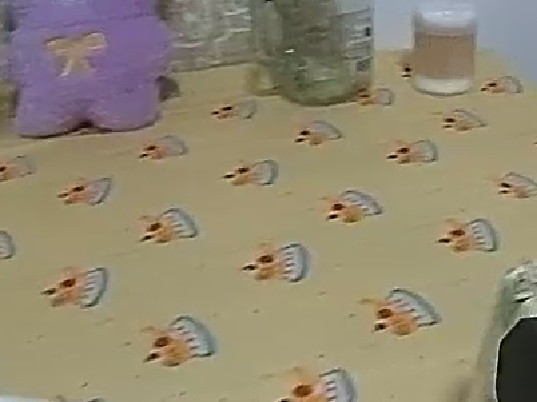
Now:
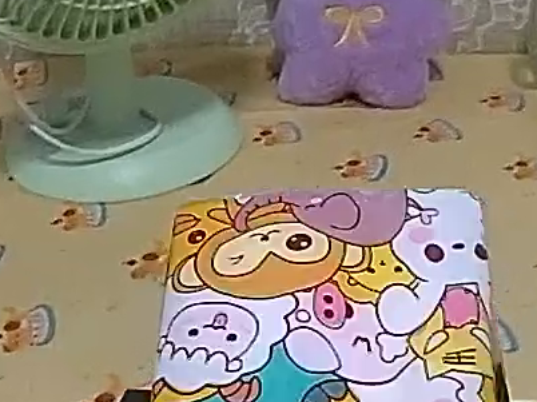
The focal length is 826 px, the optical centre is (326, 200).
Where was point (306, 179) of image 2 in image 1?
[31, 210]
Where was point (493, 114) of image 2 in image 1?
[222, 124]
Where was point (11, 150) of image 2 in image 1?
out of view
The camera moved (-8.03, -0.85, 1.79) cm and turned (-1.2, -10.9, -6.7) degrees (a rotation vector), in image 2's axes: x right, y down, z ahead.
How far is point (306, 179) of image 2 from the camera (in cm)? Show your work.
Same point in image 1: (31, 210)
Lens distortion: too large to triangulate
Estimated depth ≈ 54.5 cm
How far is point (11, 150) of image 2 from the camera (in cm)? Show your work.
Same point in image 1: out of view, so can't triangulate
Estimated depth ≈ 57.0 cm
